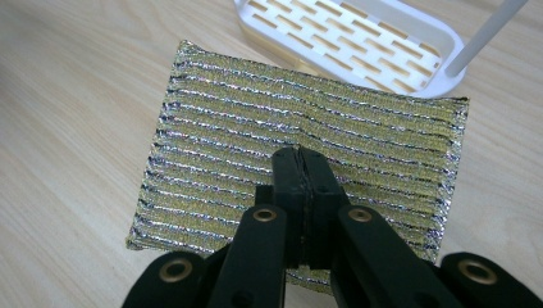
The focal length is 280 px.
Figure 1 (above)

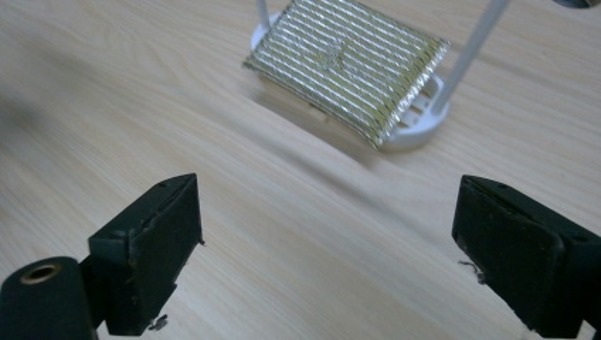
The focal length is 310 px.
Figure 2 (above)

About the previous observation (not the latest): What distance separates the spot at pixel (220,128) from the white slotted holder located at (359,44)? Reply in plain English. Straight-line distance, the spot at pixel (220,128) to the white slotted holder located at (359,44): 12.1 cm.
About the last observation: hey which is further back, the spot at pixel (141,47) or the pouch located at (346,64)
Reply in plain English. Measured from the camera, the farther of the spot at pixel (141,47) and the pouch located at (346,64) is the spot at pixel (141,47).
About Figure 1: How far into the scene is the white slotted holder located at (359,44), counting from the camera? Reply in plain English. The white slotted holder located at (359,44) appears at a camera distance of 19.2 cm.
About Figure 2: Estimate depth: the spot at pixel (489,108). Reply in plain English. The depth of the spot at pixel (489,108) is 24.3 cm.
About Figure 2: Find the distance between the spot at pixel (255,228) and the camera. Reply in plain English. Relative to the camera, the spot at pixel (255,228) sits at a depth of 22.1 cm.
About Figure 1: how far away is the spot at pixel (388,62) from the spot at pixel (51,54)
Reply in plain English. Going straight from the spot at pixel (51,54) to the spot at pixel (388,62) covers 26.8 cm.
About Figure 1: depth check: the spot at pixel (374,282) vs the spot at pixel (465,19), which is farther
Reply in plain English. Of the spot at pixel (374,282) and the spot at pixel (465,19), the more distant from the viewpoint is the spot at pixel (465,19).
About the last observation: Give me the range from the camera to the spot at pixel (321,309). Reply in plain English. The distance between the lens and the spot at pixel (321,309) is 19.6 cm.
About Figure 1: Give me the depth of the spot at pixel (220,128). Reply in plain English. The distance from the camera to the spot at pixel (220,128) is 13.3 cm.
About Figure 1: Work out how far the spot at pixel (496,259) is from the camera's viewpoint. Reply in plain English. In camera coordinates, the spot at pixel (496,259) has a depth of 15.2 cm.
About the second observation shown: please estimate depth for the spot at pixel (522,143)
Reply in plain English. From the lens, the spot at pixel (522,143) is about 22.9 cm away.
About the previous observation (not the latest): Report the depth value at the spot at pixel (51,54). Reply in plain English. The depth of the spot at pixel (51,54) is 23.3 cm.
